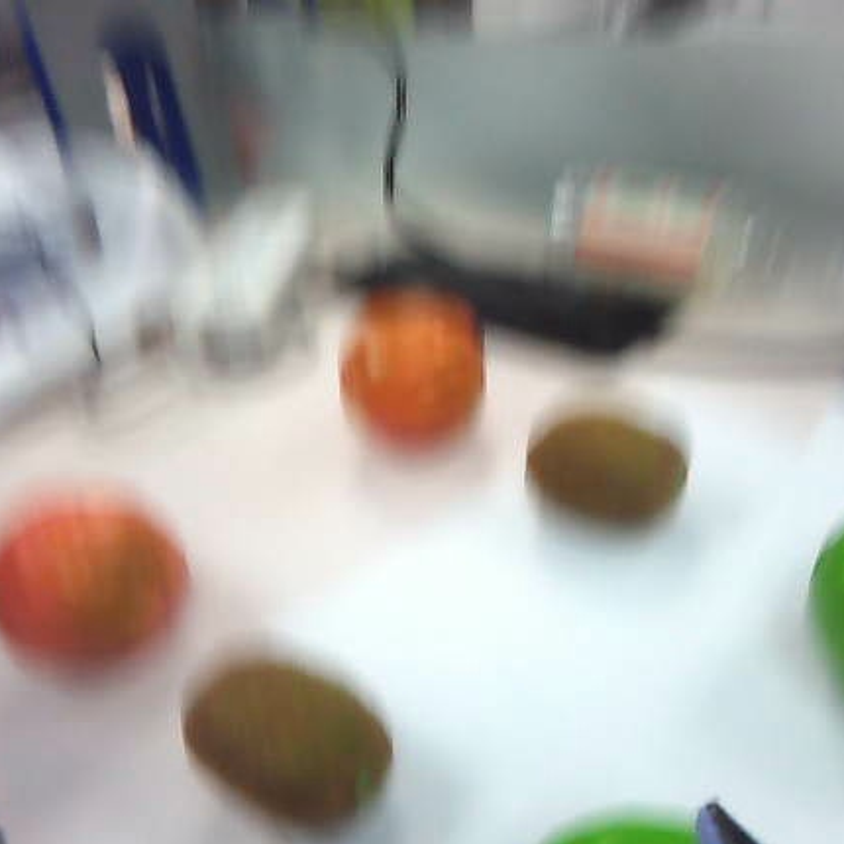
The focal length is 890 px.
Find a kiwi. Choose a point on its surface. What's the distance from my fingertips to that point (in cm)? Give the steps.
Where the fingertips would meet: at (345, 815), depth ≈ 9.6 cm
Kiwi: at (289, 737), depth ≈ 26.9 cm
Forward = object depth - fingertip depth = 26.9 - 9.6 = 17.3 cm
Right of the fingertips ≈ -3.3 cm
Down from the fingertips ≈ 4.4 cm
Straight-line distance = √(forward² + right² + down²) = √(17.3² + (-3.3)² + 4.4²) = 18.2 cm
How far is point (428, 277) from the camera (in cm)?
64.1
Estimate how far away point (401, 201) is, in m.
0.753
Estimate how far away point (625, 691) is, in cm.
32.7
